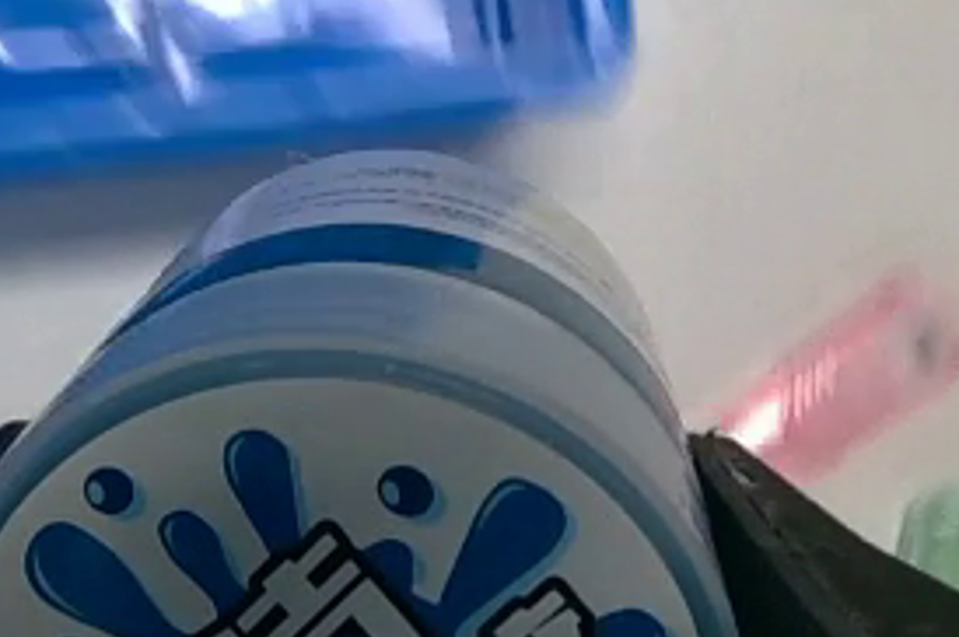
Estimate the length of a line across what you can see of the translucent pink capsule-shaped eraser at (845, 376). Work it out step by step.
Physical span: about 2.9 cm
Opposite edges: (815, 338), (884, 426)
Span in pixels = sqrt((884 - 815)^2 + (426 - 338)^2) = 112 px
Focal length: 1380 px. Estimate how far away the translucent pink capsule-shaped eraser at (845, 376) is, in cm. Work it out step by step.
Distance = focal length * physical span / span in pixels = 1380 * 2.9 / 112 = 35.7 cm
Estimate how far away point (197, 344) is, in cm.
9.3
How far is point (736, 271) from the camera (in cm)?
34.8
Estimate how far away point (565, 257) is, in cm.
12.9
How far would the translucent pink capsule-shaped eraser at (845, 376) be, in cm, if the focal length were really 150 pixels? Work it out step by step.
Distance = focal length * physical span / span in pixels = 150 * 2.9 / 112 = 3.9 cm
